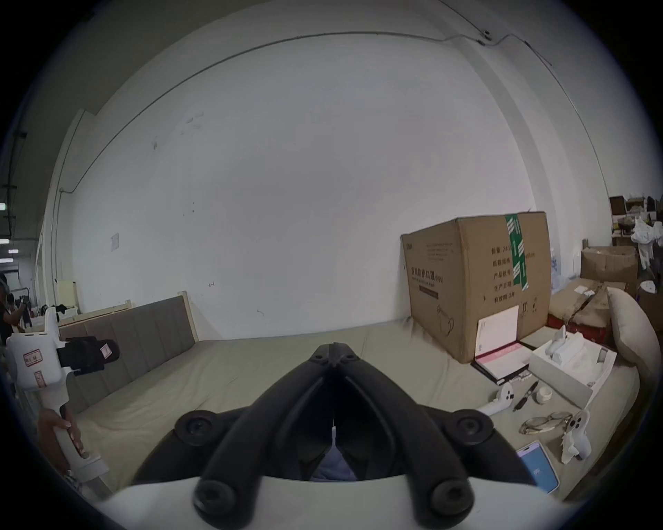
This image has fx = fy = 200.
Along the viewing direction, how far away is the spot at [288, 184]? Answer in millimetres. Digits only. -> 1127
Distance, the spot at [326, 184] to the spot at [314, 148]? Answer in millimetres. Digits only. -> 274
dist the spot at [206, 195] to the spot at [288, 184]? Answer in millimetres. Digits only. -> 615
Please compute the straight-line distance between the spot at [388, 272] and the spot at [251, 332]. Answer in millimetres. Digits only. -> 957
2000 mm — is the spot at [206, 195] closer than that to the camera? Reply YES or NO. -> YES
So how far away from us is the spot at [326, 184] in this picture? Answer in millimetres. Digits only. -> 1120
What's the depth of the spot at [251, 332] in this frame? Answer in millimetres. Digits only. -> 1175
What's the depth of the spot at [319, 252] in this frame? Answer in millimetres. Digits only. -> 1140
